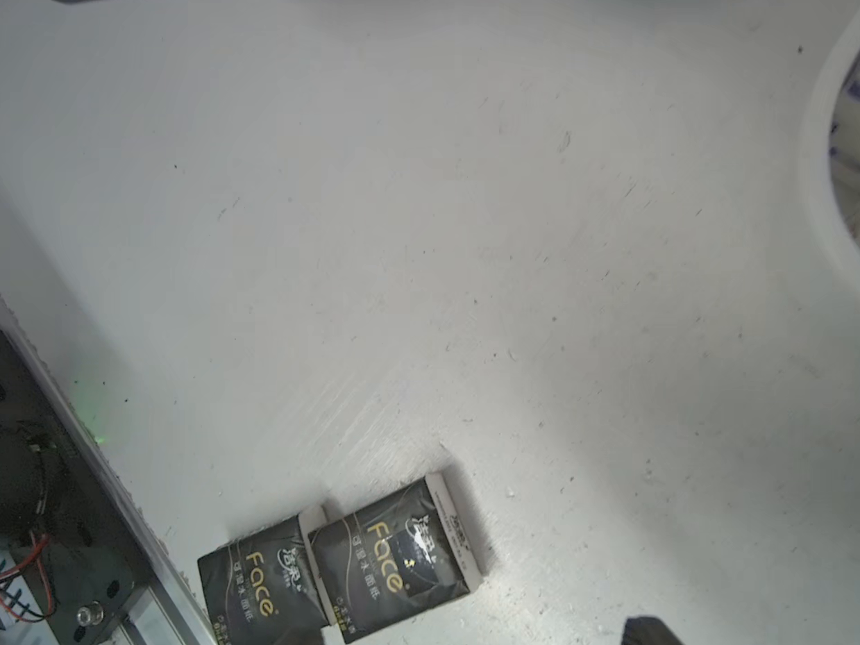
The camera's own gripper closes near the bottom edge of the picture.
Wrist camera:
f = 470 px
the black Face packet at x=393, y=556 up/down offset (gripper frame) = down 5 cm
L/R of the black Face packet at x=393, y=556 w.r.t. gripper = left
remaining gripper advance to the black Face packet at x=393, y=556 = 7 cm
